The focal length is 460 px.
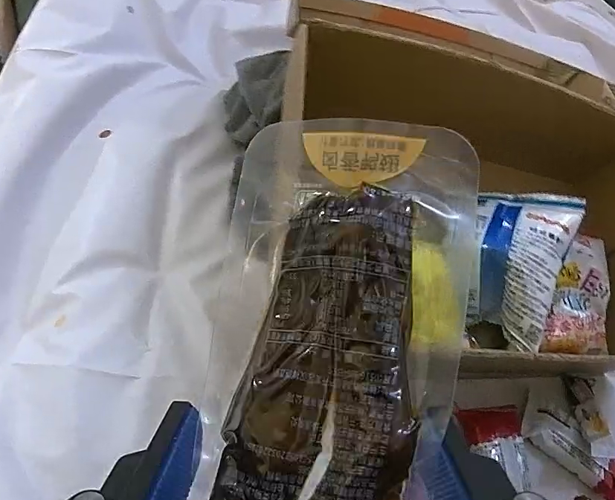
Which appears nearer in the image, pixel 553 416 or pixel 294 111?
pixel 294 111

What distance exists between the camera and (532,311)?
24.9 centimetres

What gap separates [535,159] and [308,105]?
195 millimetres

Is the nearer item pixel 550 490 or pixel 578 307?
pixel 550 490

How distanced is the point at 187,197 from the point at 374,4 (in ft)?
0.861

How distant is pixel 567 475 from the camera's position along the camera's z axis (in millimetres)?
241

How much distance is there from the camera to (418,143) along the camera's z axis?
4.89 inches

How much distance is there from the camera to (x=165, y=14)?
1.444 ft

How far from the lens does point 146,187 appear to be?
1.072 ft

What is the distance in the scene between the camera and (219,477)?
100 millimetres

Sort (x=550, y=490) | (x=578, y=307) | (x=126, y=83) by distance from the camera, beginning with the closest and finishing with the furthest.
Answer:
(x=550, y=490) < (x=578, y=307) < (x=126, y=83)

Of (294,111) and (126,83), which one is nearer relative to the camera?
(294,111)

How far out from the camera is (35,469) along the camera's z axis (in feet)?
0.644

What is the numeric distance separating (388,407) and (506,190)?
0.305 m

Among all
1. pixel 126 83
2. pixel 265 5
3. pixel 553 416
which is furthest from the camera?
pixel 265 5

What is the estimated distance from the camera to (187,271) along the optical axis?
295 millimetres

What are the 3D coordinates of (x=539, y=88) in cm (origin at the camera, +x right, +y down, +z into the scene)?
(15.7, -11.4, 27.2)

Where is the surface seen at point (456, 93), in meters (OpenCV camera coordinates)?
(0.101, -0.109, 0.290)

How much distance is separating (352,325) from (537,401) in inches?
9.07

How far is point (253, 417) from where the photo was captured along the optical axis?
10.3 centimetres

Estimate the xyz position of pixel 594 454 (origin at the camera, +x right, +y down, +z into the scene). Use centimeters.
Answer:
(19.0, 12.9, 23.6)

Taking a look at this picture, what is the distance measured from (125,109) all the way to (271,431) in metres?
0.356

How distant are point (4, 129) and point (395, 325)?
1.151ft
